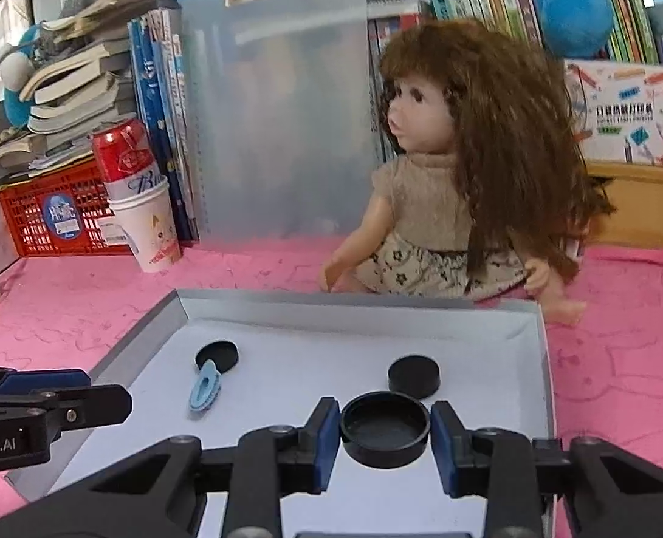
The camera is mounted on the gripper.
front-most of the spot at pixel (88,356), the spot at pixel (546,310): the spot at pixel (546,310)
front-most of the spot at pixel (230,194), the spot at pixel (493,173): the spot at pixel (493,173)
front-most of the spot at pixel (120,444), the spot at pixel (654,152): the spot at pixel (120,444)
